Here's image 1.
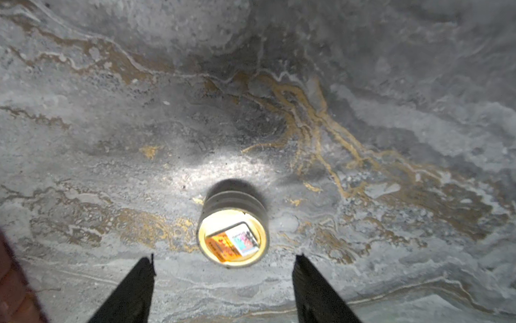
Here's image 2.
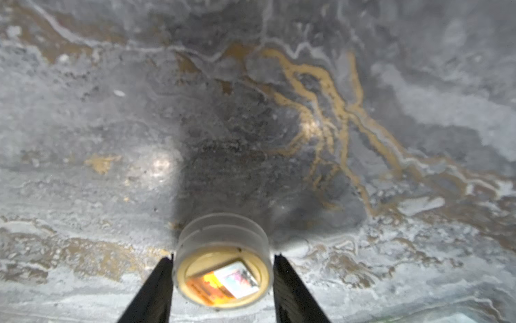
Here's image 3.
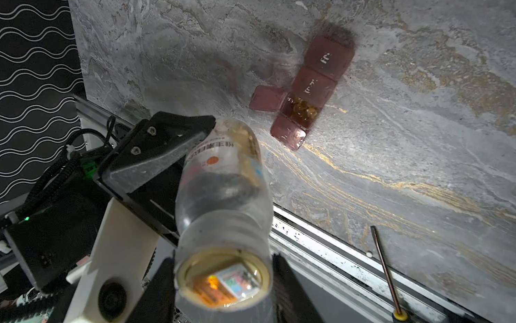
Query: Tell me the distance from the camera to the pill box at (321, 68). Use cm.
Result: 22.9 cm
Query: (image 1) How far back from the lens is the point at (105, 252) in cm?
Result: 15.0 cm
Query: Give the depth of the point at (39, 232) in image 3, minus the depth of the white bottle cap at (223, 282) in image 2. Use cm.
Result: 8.4 cm
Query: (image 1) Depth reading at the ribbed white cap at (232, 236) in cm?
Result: 12.5 cm
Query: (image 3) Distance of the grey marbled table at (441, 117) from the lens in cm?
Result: 22.5 cm
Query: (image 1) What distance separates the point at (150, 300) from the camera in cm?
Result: 9.1 cm
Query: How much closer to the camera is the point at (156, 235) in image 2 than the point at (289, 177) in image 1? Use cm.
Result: 2.8 cm
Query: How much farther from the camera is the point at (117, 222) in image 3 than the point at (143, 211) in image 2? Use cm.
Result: 7.3 cm
